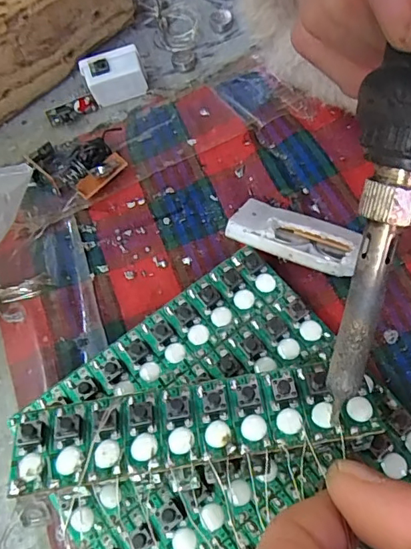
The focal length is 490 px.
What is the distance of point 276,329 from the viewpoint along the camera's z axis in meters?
0.157

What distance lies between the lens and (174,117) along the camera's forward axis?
0.701 feet

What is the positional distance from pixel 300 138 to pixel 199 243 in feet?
0.199

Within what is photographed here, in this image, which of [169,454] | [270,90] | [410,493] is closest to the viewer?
[410,493]

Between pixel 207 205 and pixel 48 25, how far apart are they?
0.345 feet

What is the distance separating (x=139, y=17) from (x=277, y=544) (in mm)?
237

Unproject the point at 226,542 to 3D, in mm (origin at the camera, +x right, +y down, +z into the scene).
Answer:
(6, 72, 133)

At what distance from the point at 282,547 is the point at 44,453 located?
0.065 m

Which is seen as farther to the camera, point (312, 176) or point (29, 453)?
point (312, 176)

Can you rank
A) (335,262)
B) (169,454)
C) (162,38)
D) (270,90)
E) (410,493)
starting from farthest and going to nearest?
(162,38), (270,90), (335,262), (169,454), (410,493)

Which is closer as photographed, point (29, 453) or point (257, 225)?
point (29, 453)

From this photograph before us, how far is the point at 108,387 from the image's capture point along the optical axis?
154mm

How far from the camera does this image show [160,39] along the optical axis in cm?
24.1

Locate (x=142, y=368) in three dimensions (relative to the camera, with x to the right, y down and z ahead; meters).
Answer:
(-0.019, 0.029, 0.156)

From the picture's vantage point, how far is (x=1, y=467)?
0.552 feet

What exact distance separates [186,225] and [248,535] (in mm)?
109

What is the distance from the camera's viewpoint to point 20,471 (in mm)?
125

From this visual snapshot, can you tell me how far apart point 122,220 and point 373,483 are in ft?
0.434

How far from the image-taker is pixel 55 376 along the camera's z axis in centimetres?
17.2

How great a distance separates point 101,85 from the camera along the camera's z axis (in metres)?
0.215

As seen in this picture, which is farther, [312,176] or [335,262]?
[312,176]

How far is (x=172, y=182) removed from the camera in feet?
0.663

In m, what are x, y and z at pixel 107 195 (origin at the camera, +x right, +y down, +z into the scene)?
(-0.039, -0.032, 0.201)
